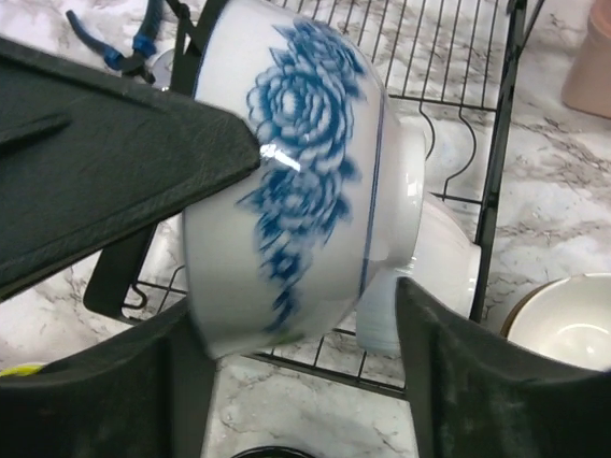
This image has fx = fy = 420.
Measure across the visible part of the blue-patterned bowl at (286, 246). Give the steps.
Real size ≈ 8.3 cm
Edges: (289, 341), (321, 23)
Apparent size = √((321 − 289)² + (341 − 23)²) = 320 px
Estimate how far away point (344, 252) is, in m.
0.098
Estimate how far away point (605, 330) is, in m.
0.290
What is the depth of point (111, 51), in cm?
45.3
